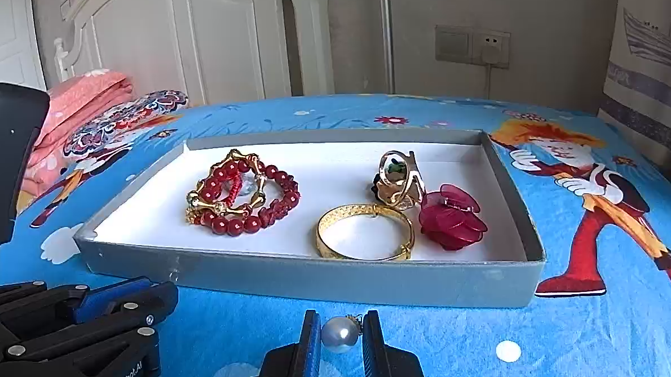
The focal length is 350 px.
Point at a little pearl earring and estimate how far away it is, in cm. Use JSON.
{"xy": [339, 334], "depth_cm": 11.6}
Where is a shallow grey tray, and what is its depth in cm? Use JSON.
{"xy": [499, 283], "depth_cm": 15.1}
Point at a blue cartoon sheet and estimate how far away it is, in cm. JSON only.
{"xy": [621, 375], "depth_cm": 11.7}
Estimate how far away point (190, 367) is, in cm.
15.0
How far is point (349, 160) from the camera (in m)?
0.298
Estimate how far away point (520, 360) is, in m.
0.138
